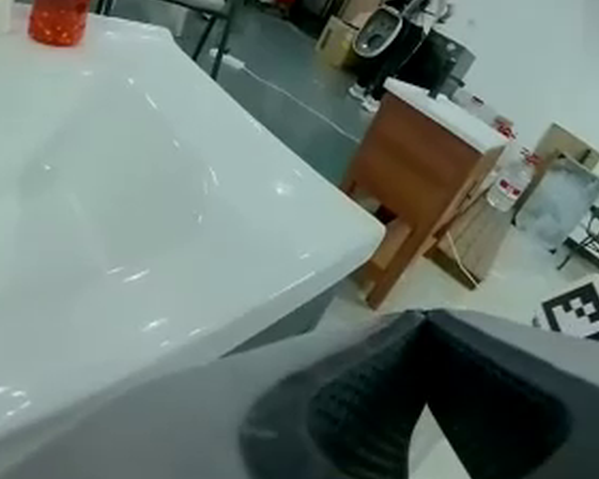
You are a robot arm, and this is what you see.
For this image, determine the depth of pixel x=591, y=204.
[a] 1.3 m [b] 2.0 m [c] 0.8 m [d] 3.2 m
b
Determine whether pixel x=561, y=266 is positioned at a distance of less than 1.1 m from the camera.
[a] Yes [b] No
b
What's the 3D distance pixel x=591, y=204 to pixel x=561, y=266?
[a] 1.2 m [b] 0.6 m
b
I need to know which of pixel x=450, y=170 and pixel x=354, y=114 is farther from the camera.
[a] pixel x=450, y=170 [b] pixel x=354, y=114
b
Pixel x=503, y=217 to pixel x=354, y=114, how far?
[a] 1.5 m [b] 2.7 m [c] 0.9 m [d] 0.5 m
a
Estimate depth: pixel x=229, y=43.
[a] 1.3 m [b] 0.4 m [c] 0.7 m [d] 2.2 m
d
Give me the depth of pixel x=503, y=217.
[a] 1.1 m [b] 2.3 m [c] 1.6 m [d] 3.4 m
b
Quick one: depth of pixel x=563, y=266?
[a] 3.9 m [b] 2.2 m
b
